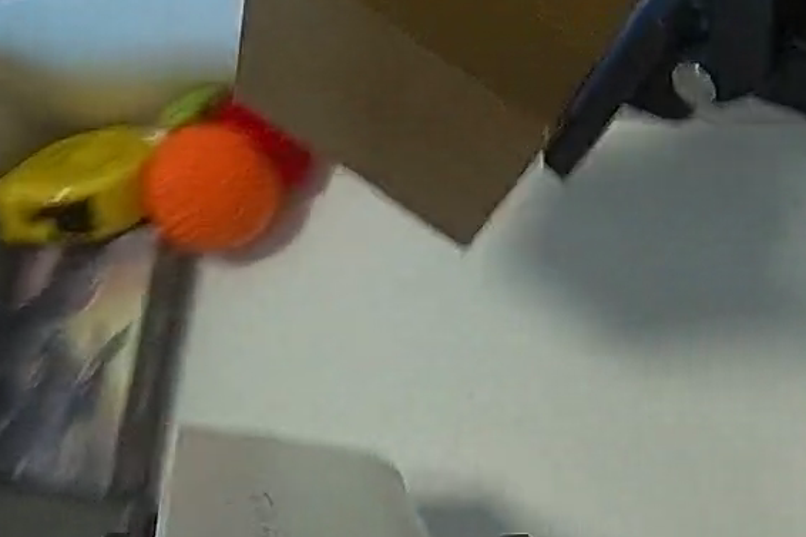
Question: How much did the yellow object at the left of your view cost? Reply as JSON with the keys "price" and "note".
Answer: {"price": null, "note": "I can't tell what the yellow object cost from a photo."}

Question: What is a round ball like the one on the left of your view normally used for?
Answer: Playing games

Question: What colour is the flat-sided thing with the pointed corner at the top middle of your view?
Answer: Brown

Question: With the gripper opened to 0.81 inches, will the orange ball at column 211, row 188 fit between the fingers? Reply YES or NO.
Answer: NO

